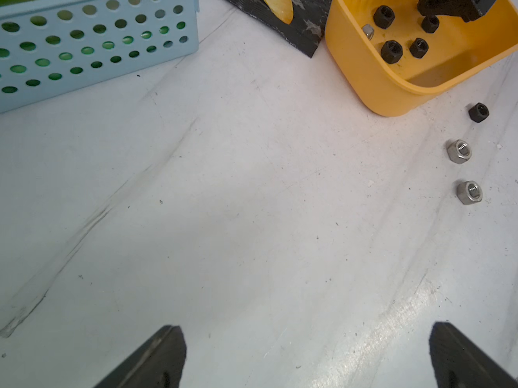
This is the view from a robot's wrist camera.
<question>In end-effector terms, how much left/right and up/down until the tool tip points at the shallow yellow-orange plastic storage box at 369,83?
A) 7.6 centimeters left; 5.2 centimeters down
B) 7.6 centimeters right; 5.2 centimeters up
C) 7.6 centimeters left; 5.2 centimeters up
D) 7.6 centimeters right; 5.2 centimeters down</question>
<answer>B)</answer>
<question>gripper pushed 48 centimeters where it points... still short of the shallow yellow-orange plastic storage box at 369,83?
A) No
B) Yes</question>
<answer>A)</answer>
